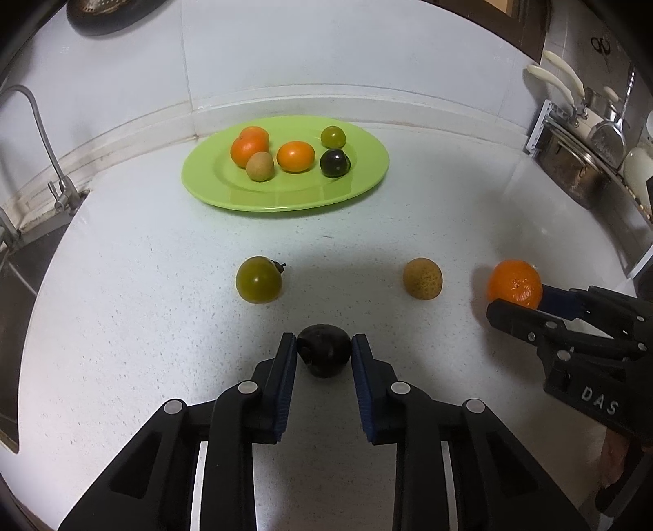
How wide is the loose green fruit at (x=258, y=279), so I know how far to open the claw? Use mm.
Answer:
28 millimeters
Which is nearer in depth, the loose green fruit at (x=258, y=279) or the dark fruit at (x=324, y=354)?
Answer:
the dark fruit
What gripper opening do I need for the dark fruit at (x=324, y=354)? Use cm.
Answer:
2.5 centimeters
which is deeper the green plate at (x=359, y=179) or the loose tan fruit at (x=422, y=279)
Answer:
the green plate
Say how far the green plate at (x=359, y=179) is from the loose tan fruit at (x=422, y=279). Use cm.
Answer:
11.3 centimeters
